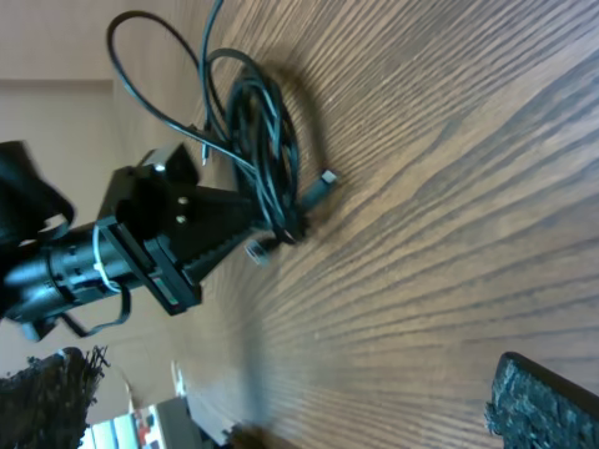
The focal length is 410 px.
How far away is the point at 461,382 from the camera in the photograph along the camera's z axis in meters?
0.18

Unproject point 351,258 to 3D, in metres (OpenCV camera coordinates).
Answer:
(0.029, 0.019, 0.230)

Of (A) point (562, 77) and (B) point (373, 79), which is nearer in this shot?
(A) point (562, 77)

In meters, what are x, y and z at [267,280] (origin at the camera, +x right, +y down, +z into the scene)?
(-0.027, 0.047, 0.344)

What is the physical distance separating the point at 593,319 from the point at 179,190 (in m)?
0.25

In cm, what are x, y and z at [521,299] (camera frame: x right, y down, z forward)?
(7.9, 2.7, 14.3)

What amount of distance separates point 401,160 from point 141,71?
0.57 metres

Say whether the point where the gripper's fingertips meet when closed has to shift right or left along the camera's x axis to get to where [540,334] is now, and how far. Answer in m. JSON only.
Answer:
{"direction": "right", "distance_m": 0.084}

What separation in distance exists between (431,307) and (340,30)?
141mm

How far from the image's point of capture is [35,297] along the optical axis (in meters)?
0.27

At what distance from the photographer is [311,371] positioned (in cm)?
30.5

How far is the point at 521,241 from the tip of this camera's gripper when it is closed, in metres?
0.09

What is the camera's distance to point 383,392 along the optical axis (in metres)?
0.23

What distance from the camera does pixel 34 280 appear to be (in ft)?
0.88

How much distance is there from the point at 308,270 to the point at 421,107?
0.466ft

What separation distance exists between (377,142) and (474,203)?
0.191ft

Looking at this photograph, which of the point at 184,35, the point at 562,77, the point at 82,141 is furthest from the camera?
the point at 82,141

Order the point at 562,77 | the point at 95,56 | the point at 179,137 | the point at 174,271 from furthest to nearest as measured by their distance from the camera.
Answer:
1. the point at 95,56
2. the point at 179,137
3. the point at 174,271
4. the point at 562,77

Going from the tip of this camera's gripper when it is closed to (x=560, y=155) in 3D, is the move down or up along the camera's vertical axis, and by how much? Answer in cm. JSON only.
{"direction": "up", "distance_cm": 5.6}

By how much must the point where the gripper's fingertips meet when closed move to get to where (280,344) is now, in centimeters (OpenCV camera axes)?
(-1.6, 6.9, 25.2)

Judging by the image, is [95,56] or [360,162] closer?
[360,162]

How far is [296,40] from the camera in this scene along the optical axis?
0.773ft

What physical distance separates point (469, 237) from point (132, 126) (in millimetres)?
781

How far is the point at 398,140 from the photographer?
180 millimetres

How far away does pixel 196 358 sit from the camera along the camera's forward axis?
691mm

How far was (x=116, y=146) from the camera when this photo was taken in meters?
1.00

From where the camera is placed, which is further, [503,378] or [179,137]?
[179,137]
